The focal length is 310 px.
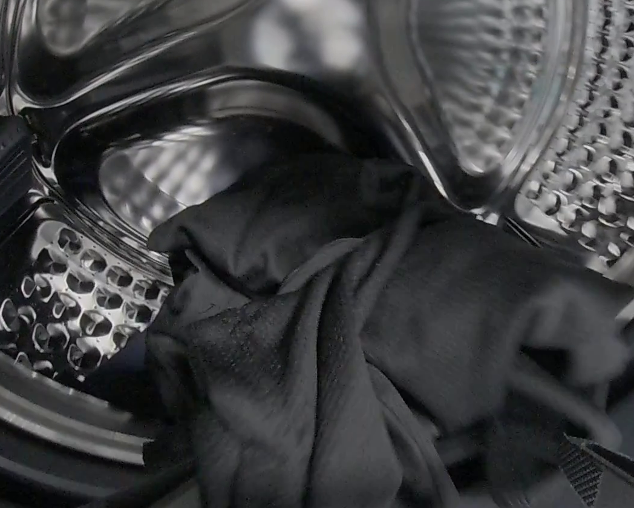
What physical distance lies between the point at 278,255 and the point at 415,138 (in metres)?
0.182

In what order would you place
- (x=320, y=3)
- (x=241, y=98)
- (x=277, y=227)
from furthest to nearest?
(x=241, y=98) > (x=320, y=3) > (x=277, y=227)

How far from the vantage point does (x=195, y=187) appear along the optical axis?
0.278 meters

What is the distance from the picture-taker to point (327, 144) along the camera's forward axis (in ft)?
0.804

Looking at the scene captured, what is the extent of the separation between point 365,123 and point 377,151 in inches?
1.06

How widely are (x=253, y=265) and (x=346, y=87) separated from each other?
0.539 feet

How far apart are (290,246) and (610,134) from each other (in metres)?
0.283

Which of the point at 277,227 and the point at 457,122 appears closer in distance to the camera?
the point at 277,227

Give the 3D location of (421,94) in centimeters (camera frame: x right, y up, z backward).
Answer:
(7.7, 13.1, -23.1)

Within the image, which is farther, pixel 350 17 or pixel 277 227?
pixel 350 17

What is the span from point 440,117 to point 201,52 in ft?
0.633

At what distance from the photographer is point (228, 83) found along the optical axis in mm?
221

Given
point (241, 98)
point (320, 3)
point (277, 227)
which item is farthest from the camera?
point (241, 98)

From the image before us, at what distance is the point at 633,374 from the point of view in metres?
0.078

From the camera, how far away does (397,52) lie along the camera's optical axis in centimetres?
20.7

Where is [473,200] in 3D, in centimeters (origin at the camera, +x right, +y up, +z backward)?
(15.8, 5.8, -29.5)

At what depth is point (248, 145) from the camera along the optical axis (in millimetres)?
251

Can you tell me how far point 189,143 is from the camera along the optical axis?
0.835 feet

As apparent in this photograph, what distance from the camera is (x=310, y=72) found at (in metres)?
0.217

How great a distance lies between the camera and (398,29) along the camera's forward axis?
0.196 m

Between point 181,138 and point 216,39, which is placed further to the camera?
point 181,138

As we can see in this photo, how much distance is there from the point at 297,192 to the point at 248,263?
0.044 meters

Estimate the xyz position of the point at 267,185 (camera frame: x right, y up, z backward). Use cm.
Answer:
(-2.6, 3.5, -16.7)
